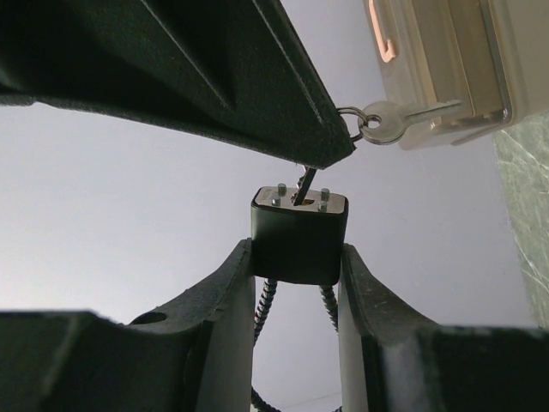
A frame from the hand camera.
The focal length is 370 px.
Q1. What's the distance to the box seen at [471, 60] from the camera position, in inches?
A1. The box seen at [471, 60] sits about 18.6 inches away.

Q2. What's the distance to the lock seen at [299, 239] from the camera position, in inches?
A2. The lock seen at [299, 239] sits about 5.0 inches away.

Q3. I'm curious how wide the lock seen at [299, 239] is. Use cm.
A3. The lock seen at [299, 239]: about 3.2 centimeters.

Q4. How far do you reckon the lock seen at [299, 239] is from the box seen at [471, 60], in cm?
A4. They're about 44.8 centimeters apart.

